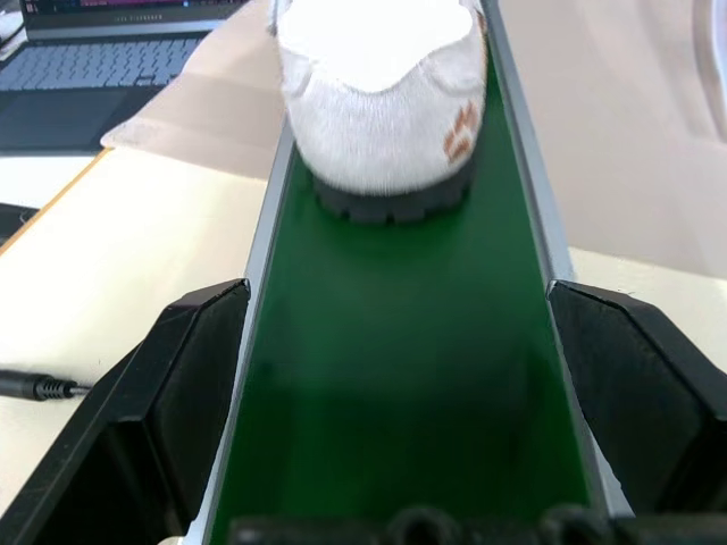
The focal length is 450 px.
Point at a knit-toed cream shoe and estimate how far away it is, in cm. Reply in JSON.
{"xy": [381, 98], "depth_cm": 10.9}
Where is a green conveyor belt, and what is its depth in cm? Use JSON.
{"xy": [398, 385], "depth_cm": 11.0}
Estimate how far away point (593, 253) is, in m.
0.202
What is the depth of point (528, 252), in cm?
12.4
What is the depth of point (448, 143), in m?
0.121
